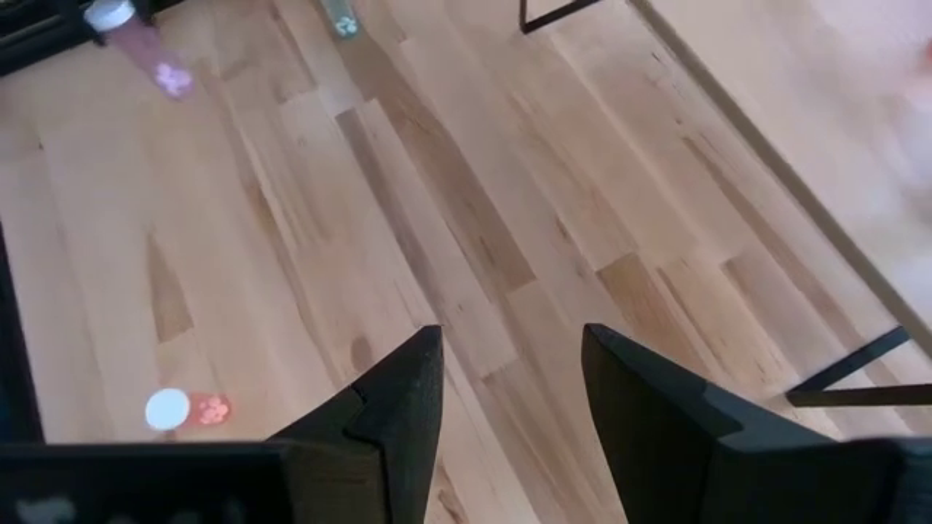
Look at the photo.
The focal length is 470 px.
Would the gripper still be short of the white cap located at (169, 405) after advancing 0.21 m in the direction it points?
no

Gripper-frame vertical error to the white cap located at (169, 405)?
Move 143 mm down.

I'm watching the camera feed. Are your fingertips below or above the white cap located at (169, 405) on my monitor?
In the camera image, the fingertips are above the white cap located at (169, 405).

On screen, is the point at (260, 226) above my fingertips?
Yes.

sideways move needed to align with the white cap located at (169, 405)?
Looks like 214 mm left.

